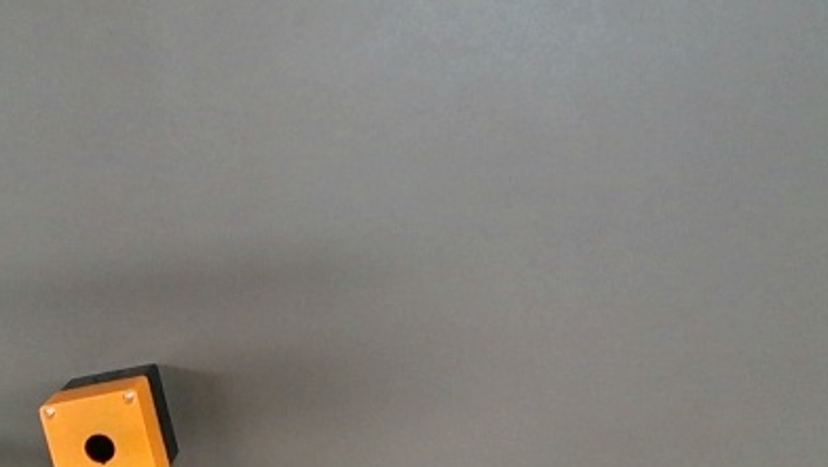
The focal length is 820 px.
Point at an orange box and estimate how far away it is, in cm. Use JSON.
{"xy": [108, 423], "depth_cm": 58.2}
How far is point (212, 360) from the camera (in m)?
0.639
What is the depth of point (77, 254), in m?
0.625
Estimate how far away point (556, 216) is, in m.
0.623
